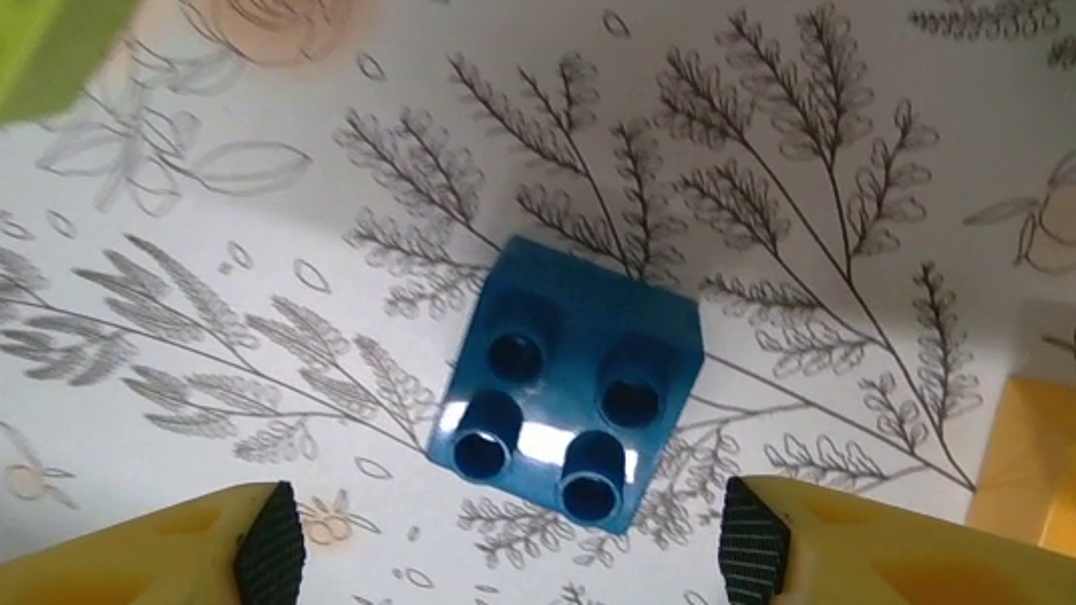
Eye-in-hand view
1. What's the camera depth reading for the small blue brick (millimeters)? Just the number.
107
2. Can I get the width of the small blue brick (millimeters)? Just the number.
30
